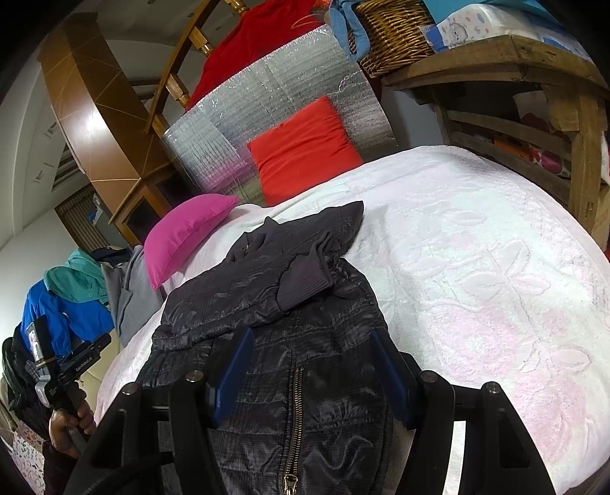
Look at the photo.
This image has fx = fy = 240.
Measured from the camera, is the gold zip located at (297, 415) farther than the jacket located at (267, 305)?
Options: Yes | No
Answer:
No
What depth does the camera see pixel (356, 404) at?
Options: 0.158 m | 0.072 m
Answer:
0.158 m
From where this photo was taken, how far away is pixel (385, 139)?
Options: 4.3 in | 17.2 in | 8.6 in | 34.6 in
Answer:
34.6 in
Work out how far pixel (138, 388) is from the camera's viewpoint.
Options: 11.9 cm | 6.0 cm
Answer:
6.0 cm
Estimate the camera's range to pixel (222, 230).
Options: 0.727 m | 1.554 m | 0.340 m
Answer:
0.727 m
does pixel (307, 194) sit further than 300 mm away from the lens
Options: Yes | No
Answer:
Yes
